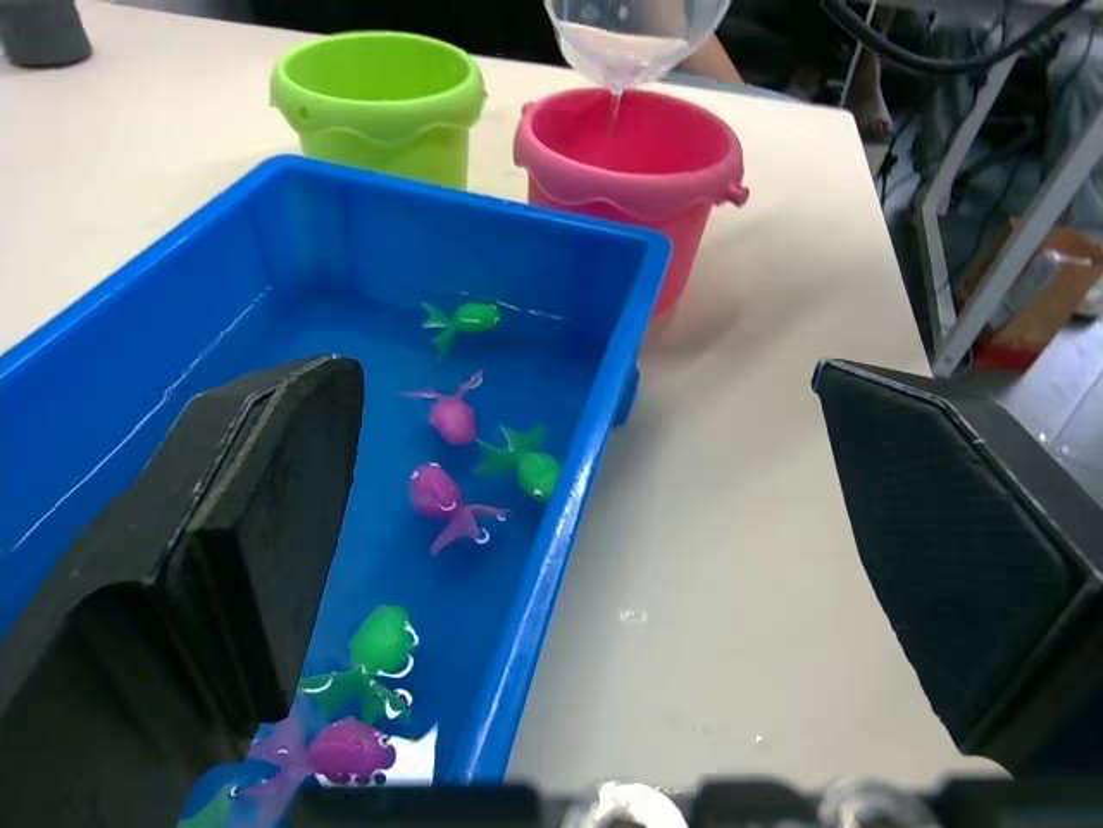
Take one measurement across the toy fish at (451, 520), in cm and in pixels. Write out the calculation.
Actual size ≈ 3.5 cm
Edges: (409, 491), (484, 543)
Size in the image = √((484 - 409)² + (543 - 491)²) = 91 px
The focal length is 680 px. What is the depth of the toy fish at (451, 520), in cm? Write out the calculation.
Depth = focal length × actual size / size in the image = 680 × 3.5 / 91 = 26.2 cm
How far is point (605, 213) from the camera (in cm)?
33.0
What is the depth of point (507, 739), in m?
0.149
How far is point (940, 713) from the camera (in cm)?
7.2
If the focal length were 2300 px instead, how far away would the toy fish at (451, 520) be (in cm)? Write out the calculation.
Depth = focal length × actual size / size in the image = 2300 × 3.5 / 91 = 88.5 cm
